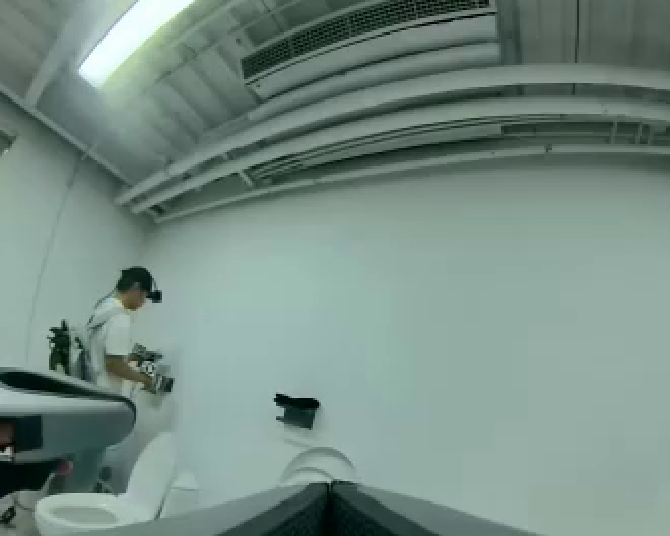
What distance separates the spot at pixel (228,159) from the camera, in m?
2.083 m.
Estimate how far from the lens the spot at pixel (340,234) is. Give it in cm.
180.5 cm.
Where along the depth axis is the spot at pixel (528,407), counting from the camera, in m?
0.957 m.
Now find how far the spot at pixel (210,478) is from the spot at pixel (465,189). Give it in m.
2.101 m.
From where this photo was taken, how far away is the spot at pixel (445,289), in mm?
1358 mm.
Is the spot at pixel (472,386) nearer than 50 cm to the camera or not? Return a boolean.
False
